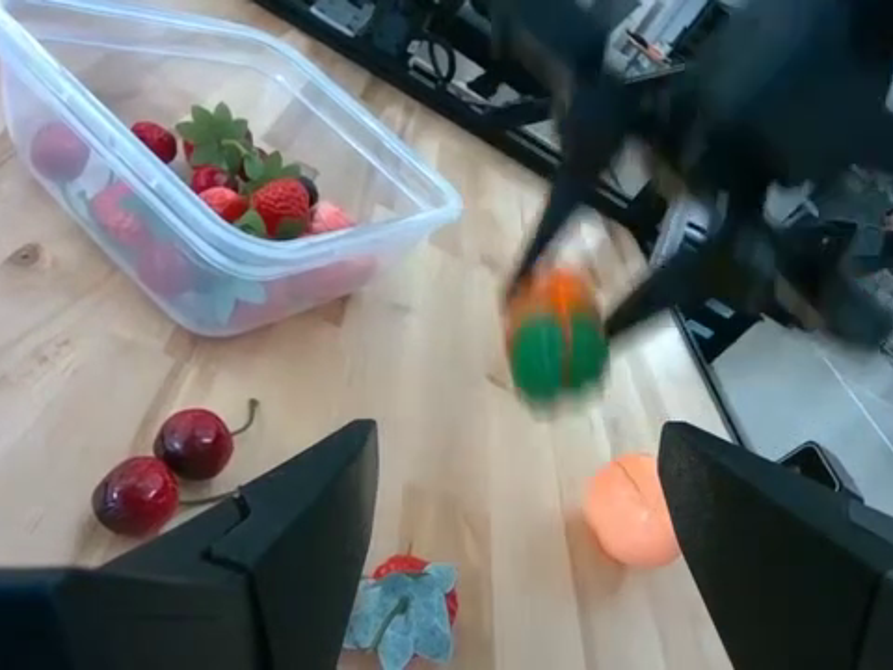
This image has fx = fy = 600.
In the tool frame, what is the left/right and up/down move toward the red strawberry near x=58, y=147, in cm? Left: 17.8 cm; up: 4.6 cm
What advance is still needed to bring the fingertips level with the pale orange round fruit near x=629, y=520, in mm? 139 mm
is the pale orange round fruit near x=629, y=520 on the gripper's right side Yes
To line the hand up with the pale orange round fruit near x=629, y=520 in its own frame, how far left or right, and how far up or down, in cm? Right: 6.6 cm; down: 11.9 cm
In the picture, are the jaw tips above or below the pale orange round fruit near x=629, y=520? Above
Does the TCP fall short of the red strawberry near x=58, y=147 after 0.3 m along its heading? No
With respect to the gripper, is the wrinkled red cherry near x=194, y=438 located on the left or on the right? Left
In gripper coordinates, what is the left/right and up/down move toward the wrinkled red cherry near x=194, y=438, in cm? Left: 10.4 cm; down: 4.6 cm
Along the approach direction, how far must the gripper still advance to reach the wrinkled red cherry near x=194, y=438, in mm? 85 mm
